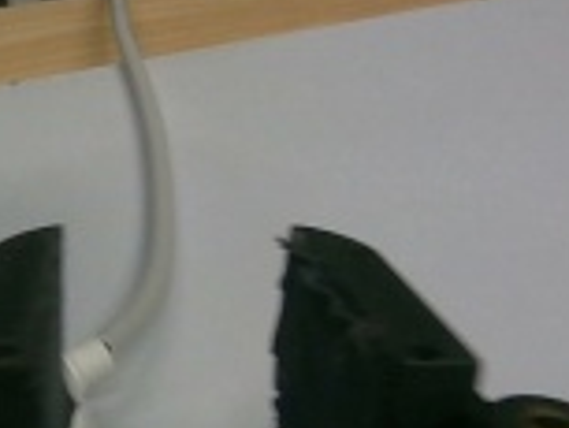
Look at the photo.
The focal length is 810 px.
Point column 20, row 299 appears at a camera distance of 8.6 cm.
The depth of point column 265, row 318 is 22.5 cm.
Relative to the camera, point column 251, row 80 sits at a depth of 31.1 cm.
